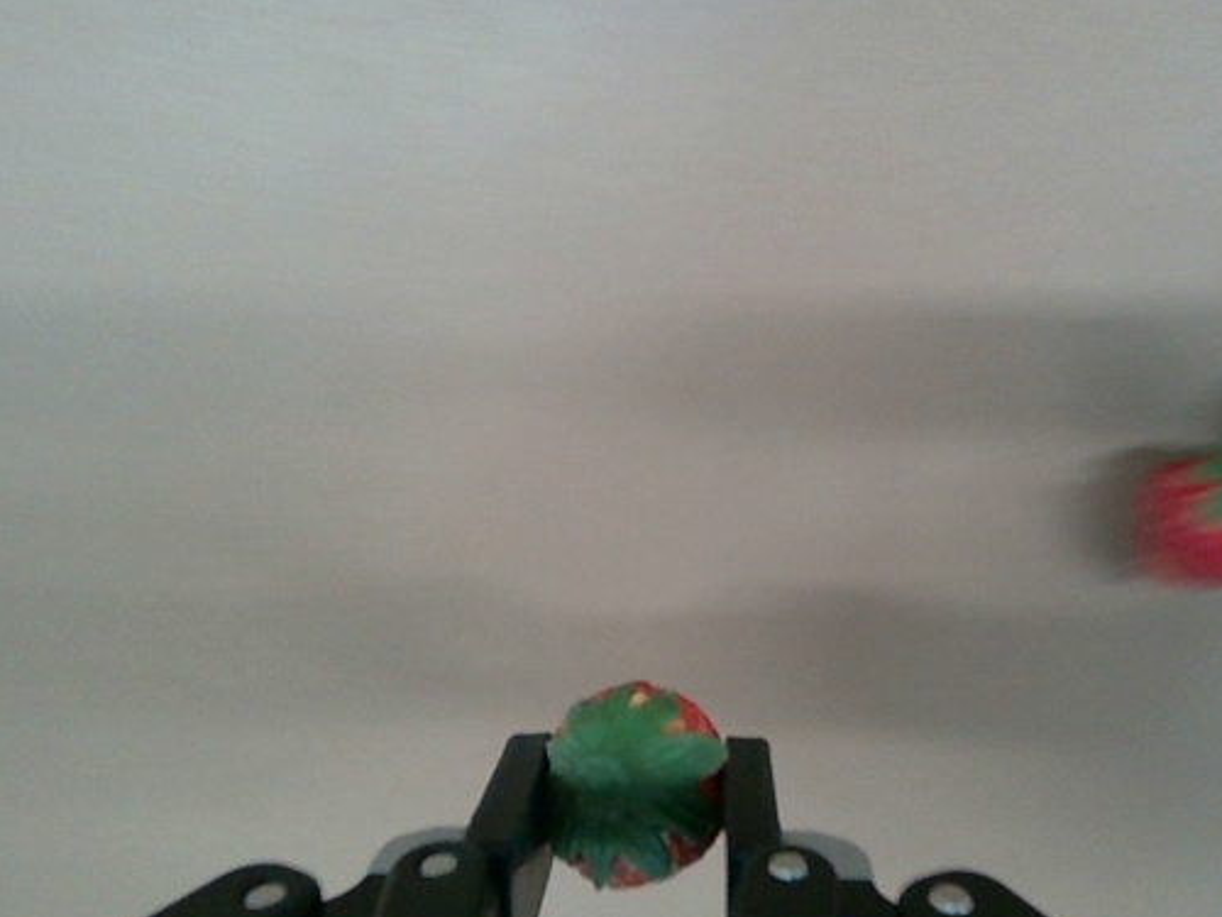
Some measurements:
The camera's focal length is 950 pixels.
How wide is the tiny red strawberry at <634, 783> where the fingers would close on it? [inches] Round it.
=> Roughly 1 in.
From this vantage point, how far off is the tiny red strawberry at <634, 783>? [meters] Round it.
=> Roughly 0.14 m.
